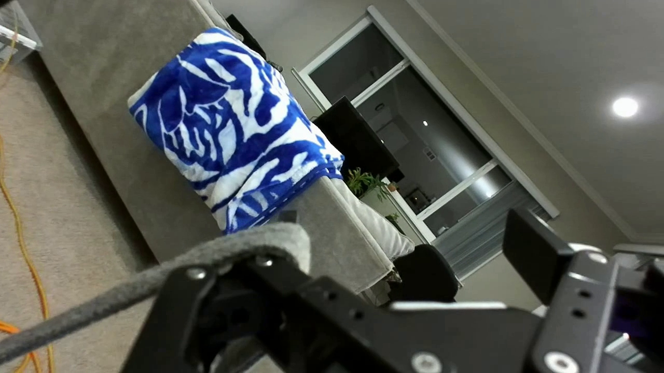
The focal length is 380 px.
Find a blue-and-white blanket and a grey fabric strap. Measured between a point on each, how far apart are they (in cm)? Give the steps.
Blue-and-white blanket: pixel (215, 109), depth ≈ 114.7 cm
Grey fabric strap: pixel (277, 240), depth ≈ 12.6 cm
Offset in the image plane ≈ 42.3 cm
Depth offset = 114.7 − 12.6 = 102.1 cm
Distance = √(offset in the image plane² + depth offset²) = √(42.3² + 102.1²) = 110.5 cm
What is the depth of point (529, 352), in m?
0.079
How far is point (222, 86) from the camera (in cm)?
115.1
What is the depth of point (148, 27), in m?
1.327
